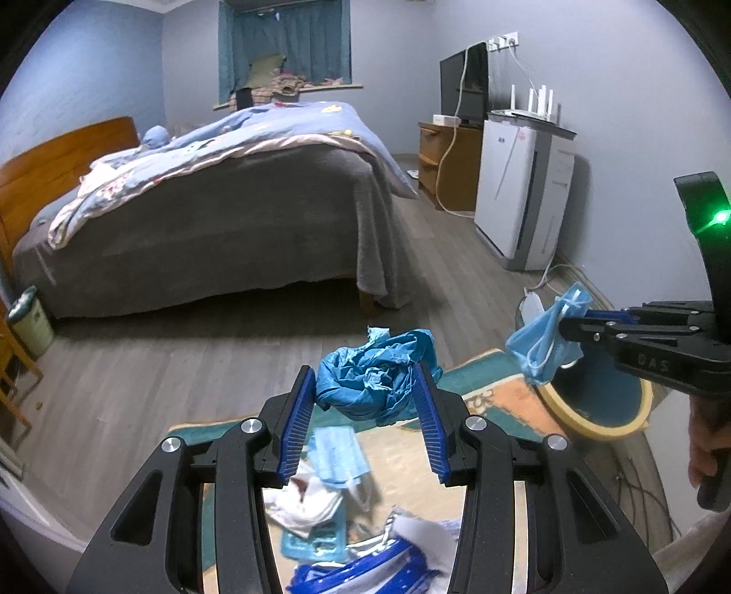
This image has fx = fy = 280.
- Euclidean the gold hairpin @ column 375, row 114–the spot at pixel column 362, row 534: not in this picture
- estimated depth of the folded blue face mask @ column 544, row 345: 18.2 centimetres
- crumpled blue wad position in the image: column 373, row 382
